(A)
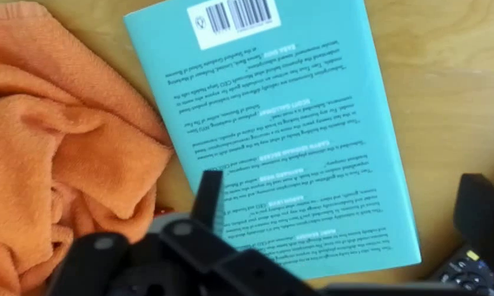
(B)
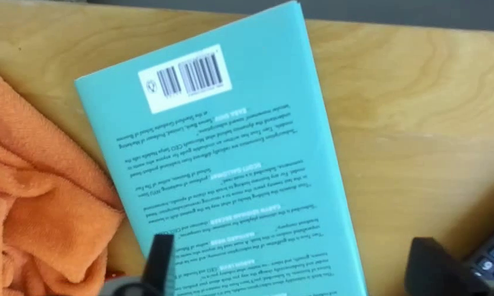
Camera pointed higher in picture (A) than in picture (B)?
no
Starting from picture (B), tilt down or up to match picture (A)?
down
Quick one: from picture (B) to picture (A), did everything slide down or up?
up
